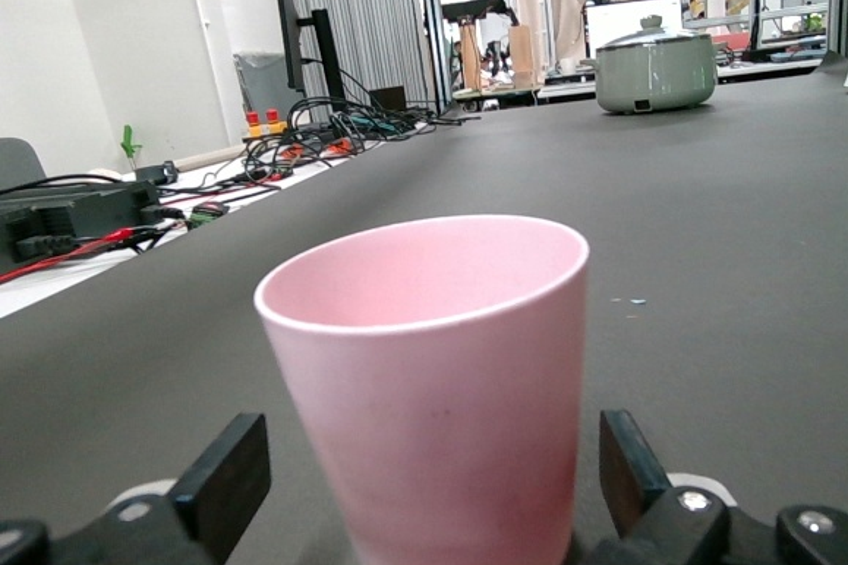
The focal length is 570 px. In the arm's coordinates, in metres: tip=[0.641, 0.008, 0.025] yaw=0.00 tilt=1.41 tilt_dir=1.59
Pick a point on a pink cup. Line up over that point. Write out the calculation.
Pink cup: at (425, 335)
Where the gripper would land: (447, 501)
Error right in the image: about 0.011 m, after correcting for the viewing angle (in raw pixels, the point is left of the landing spot)
Error up in the image: about -0.054 m, after correcting for the viewing angle (in raw pixels, the point is above the landing spot)
Image right, in the arm's axes = (cos(yaw), sin(yaw)) = (cos(0.00), sin(0.00)) = (1.000, 0.000)
Image up, in the arm's axes = (-sin(yaw), cos(yaw)) = (0.000, 1.000)
Move = error right * image right + error up * image up = 0.011 * (1.000, 0.000) + (-0.054) * (0.000, 1.000) = (0.011, -0.054) m
Goal = tip + move = (0.641, 0.008) + (0.011, -0.054) = (0.652, -0.046) m
Distance to move = sqrt(0.011^2 + (-0.054)^2) = 0.055 m
Lined up before moving (within 0.02 m)? 0.055 >= 0.02, so no
